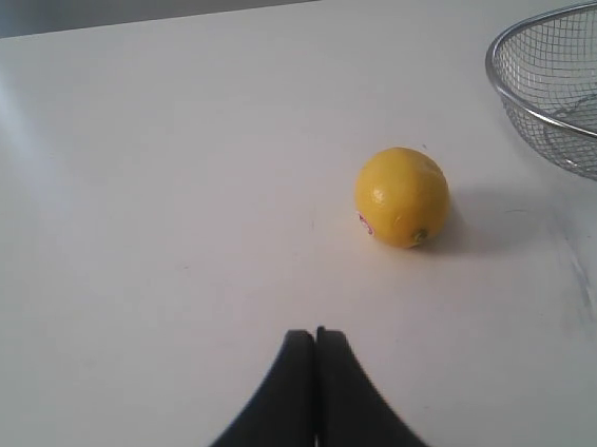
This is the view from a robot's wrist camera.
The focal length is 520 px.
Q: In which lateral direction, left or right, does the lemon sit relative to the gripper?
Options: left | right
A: right
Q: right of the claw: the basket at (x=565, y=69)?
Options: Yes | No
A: Yes
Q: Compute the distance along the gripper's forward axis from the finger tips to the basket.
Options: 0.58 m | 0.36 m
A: 0.36 m
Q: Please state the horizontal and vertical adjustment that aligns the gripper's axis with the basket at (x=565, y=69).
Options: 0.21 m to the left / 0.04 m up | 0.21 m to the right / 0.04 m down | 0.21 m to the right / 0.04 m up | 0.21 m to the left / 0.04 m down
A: 0.21 m to the right / 0.04 m up
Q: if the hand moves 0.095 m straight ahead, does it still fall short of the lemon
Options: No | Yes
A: Yes
